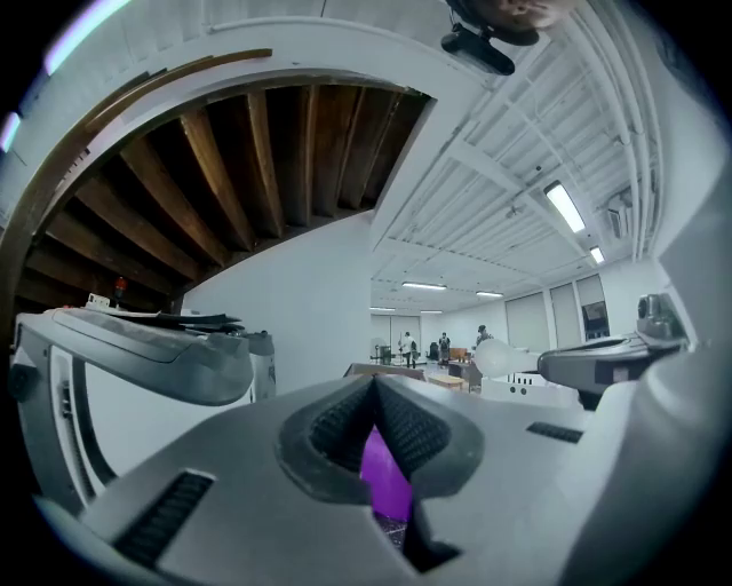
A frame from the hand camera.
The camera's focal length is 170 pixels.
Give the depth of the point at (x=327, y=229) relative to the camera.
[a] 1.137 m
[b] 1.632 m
b
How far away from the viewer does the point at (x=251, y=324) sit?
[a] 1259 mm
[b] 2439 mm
a
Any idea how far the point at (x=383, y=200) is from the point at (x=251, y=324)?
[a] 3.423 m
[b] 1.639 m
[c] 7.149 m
b
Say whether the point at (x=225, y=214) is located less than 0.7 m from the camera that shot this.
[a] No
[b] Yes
a
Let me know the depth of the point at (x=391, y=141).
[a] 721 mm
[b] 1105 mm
b
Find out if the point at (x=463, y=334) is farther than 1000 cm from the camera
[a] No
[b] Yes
a
